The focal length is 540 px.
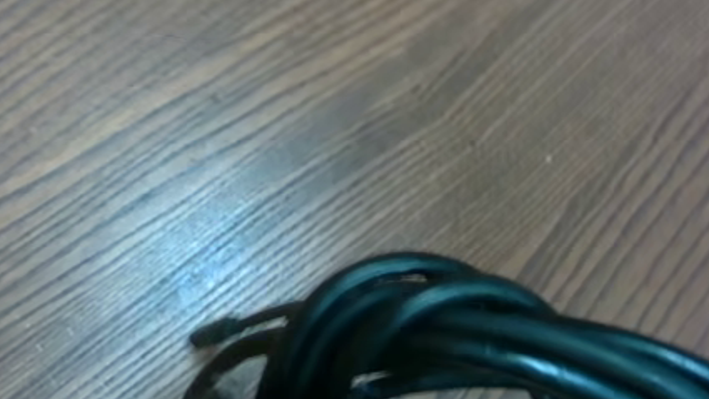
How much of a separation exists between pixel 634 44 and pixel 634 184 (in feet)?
0.269

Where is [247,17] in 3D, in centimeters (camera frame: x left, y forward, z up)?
(5.2, 26.1, 8.7)

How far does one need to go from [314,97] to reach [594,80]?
0.149 m

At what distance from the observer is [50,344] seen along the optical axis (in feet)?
0.644

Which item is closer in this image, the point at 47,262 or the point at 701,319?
the point at 47,262

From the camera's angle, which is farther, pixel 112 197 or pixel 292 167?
pixel 292 167

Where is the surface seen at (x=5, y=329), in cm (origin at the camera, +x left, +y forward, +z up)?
(13.5, 19.4, -5.0)

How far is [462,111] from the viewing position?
0.897 feet

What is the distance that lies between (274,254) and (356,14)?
129mm

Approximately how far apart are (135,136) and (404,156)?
12.2 centimetres

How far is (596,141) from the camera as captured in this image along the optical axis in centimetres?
28.7

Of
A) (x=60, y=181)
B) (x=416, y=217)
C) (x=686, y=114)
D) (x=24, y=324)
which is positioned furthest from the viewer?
(x=686, y=114)

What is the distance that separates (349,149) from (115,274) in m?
0.116

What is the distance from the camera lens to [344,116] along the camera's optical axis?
25.7 cm

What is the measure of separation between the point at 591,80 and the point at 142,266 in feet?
0.791

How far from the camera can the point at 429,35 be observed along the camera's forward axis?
0.282 m

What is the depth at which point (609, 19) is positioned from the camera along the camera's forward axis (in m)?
0.313

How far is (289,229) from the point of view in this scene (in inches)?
9.21

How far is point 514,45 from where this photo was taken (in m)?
0.293

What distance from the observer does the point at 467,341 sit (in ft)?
0.307

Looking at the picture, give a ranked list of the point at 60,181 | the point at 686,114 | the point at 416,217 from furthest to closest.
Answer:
the point at 686,114
the point at 416,217
the point at 60,181

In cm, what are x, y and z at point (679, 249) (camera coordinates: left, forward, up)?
(-15.6, 27.8, -2.5)

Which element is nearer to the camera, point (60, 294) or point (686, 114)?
point (60, 294)
